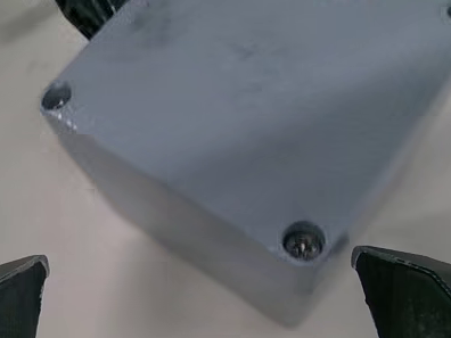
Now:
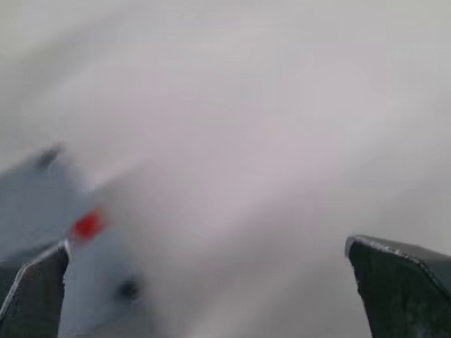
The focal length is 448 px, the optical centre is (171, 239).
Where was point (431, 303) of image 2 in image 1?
on the gripper
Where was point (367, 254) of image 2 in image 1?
on the gripper
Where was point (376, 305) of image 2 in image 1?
on the gripper
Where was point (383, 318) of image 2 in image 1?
on the gripper
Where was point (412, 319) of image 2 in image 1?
on the gripper
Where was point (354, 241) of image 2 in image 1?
on the gripper
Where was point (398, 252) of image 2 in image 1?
on the gripper
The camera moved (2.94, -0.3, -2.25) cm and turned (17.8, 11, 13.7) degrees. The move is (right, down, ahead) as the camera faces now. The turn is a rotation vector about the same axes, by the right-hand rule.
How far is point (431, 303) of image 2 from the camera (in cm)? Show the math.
Same point in image 1: it moves with the camera, so can't triangulate
Estimated depth ~ 7.2 cm
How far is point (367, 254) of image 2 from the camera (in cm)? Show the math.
Same point in image 1: it moves with the camera, so can't triangulate
Estimated depth ~ 9.6 cm
